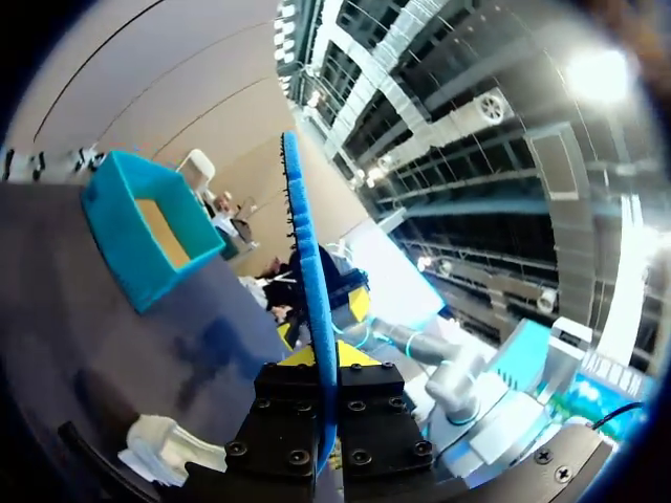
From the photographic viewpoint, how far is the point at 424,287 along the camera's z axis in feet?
6.42

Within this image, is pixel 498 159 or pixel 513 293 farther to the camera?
pixel 513 293

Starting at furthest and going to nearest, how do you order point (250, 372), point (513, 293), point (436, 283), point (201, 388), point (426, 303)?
point (436, 283)
point (513, 293)
point (426, 303)
point (250, 372)
point (201, 388)

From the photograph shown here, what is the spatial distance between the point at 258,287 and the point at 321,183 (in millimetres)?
1374

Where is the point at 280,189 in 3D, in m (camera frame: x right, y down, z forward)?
(-0.591, -0.760, 2.353)

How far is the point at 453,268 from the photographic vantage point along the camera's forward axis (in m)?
5.93

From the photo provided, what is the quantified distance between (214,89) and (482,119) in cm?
384.3

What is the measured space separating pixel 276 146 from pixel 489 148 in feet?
13.07

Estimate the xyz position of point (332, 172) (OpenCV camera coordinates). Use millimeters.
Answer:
(-6, -986, 2453)

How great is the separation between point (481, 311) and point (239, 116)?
23.339 ft

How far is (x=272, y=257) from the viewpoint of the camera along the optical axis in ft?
7.64

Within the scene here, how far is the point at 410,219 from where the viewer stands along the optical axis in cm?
656.8

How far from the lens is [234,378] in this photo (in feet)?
1.50

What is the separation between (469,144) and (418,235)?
3.45 metres

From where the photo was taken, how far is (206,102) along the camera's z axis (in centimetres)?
144.8

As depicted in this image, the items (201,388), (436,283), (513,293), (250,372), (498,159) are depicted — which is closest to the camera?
(201,388)

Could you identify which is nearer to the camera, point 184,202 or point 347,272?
point 347,272

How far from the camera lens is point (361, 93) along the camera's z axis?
414.4 cm

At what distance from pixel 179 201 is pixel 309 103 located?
7105mm

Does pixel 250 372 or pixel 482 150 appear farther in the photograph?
pixel 482 150

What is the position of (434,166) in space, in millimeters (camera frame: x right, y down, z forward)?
(2554, -2298, 4852)

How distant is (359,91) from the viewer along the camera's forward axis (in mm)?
4122

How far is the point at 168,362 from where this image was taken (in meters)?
0.30
